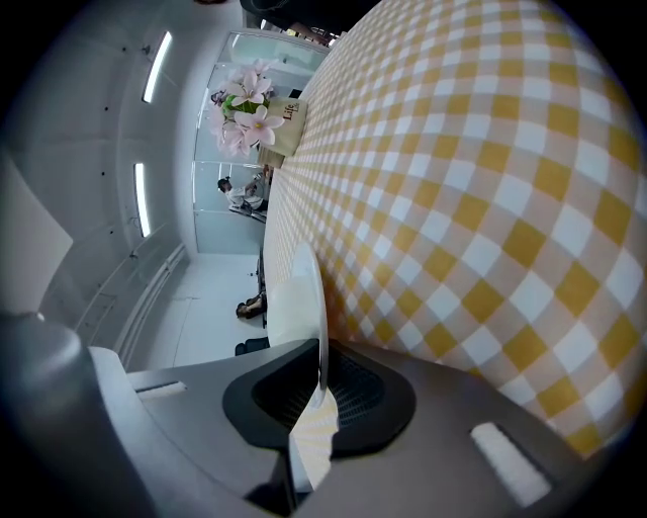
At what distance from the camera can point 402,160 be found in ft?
0.22

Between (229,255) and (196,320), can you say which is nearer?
(196,320)

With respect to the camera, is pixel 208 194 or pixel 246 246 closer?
pixel 208 194

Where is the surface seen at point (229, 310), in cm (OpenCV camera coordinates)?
(-175.8, 92.5, 251.9)

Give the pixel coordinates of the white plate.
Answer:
(299,293)

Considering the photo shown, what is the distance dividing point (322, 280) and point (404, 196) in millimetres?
84

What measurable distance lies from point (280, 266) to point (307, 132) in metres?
0.29

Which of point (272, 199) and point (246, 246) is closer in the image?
point (272, 199)

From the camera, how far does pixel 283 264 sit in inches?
12.96

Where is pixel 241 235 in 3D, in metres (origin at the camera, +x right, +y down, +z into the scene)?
(-2.122, -0.650, 3.598)

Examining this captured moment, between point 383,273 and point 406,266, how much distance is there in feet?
0.05

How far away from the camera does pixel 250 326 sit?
7.818ft

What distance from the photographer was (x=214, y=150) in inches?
94.82

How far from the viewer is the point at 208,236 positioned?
3.31m

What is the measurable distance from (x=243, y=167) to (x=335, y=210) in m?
3.80

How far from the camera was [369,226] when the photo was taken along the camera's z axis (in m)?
0.09

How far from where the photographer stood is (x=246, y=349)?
1876 mm

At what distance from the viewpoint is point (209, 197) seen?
2.89 m
